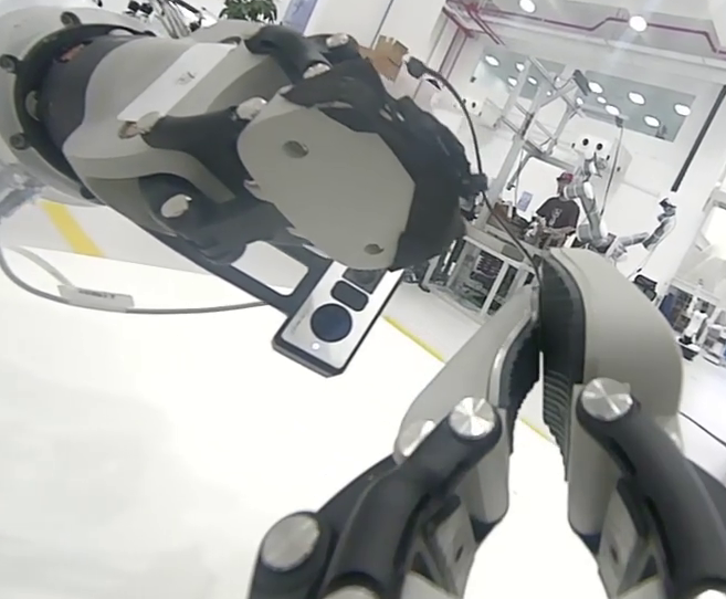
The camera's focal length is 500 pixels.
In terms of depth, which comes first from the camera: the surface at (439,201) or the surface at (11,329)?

The surface at (439,201)

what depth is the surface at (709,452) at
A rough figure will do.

123 in

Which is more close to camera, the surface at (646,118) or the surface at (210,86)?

The surface at (210,86)

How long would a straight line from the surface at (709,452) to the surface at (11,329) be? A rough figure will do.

157 in

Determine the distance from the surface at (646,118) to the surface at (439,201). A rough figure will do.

316 in

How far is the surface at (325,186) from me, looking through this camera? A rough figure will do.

6 in

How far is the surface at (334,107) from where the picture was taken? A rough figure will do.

5 in

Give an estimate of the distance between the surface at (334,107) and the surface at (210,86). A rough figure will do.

2 in

